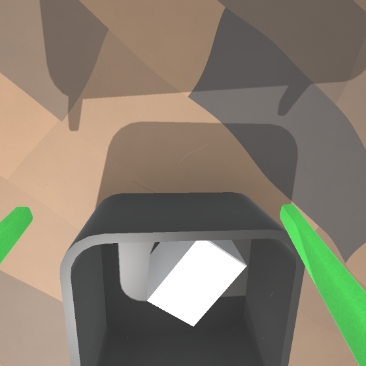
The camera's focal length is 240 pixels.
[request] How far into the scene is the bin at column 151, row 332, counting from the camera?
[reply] 18.2 cm
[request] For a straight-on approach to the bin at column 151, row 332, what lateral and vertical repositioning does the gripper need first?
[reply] 1.2 cm left, then 12.4 cm down
